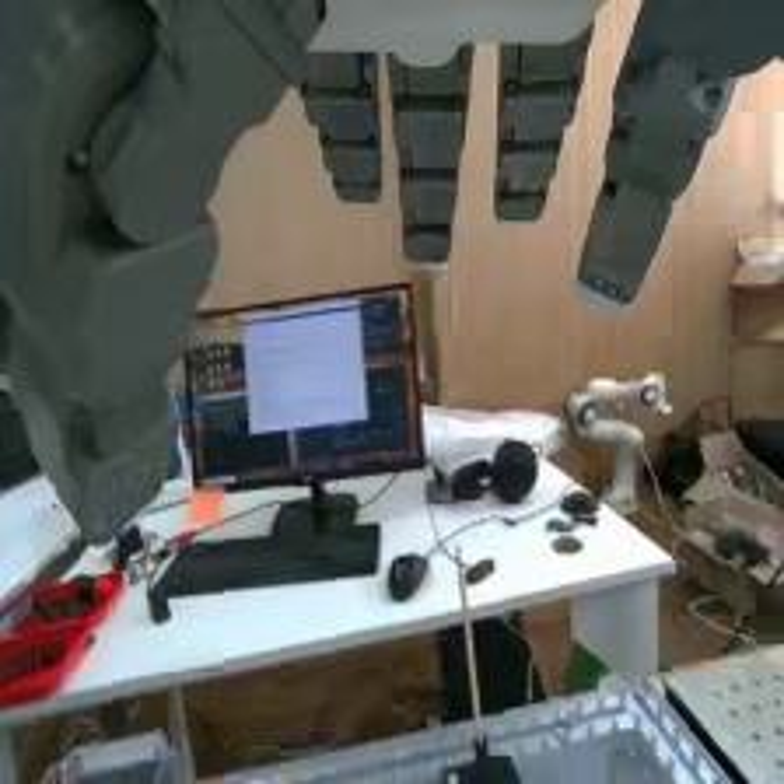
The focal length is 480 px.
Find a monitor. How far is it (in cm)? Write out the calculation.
Location: (306, 390)
Edges: (189, 429), (419, 409)
Apparent size = √((419 - 189)² + (429 - 409)²) = 231 px
Physical size ≈ 54.1 cm
Depth = focal length × physical size / apparent size = 480 × 54.1 / 231 = 112.4 cm
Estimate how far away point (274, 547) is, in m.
1.010
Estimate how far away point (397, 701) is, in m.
1.705
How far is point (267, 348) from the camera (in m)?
1.118
